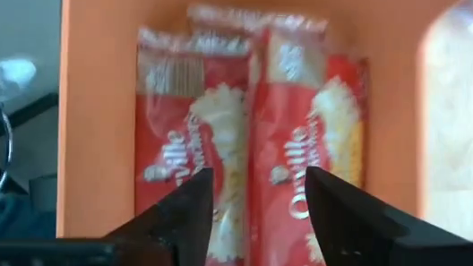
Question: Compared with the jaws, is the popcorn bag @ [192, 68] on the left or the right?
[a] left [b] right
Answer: a

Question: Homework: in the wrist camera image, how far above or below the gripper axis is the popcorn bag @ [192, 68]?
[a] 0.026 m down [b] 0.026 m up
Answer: b

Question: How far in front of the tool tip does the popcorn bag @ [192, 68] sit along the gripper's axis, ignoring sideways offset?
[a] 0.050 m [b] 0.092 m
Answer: b

